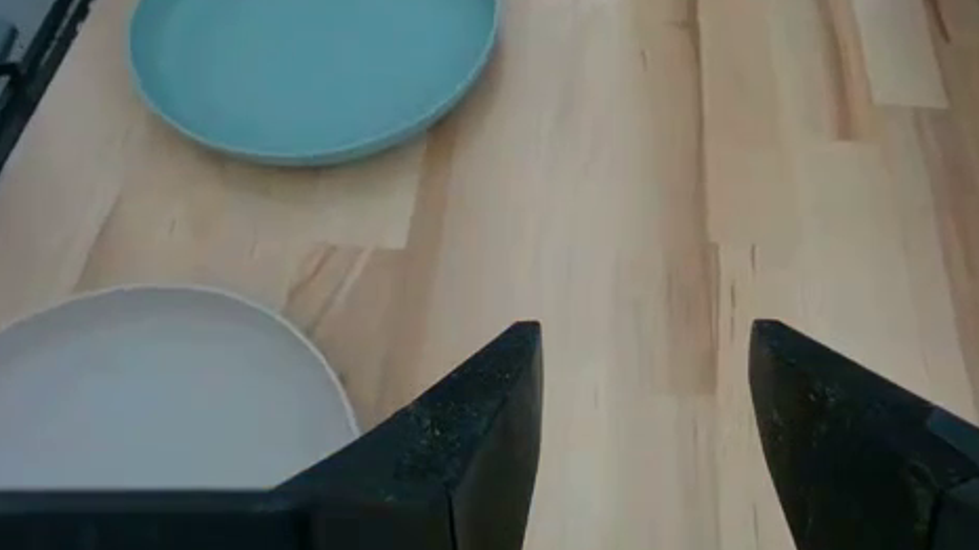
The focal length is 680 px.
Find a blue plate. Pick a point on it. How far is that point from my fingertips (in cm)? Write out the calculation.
Where the fingertips would meet: at (654, 345), depth ≈ 10.9 cm
Blue plate: at (311, 32), depth ≈ 36.0 cm
Forward = object depth - fingertip depth = 36.0 - 10.9 = 25.1 cm
Right of the fingertips ≈ -15.7 cm
Down from the fingertips ≈ -12.3 cm
Distance = √(forward² + right² + down²) = √(25.1² + (-15.7)² + (-12.3)²) = 32.1 cm
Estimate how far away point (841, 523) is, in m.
0.08
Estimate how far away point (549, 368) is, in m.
0.28
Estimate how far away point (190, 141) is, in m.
0.33
